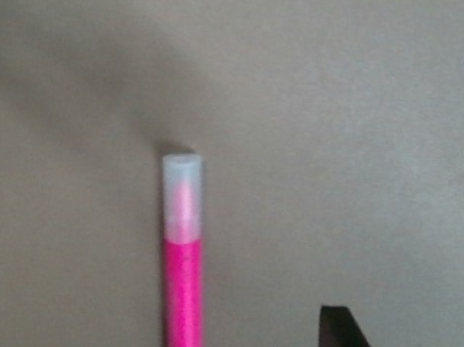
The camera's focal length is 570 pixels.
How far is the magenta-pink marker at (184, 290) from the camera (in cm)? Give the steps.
Physical size ≈ 1.7 cm
Edges: (164, 290), (203, 290)
Size in the image = 203 - 164 = 39 px
Depth = focal length * physical size / size in the image = 570 * 1.7 / 39 = 24.8 cm
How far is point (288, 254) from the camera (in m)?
0.246
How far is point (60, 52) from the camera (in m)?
0.217
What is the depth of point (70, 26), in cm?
21.5
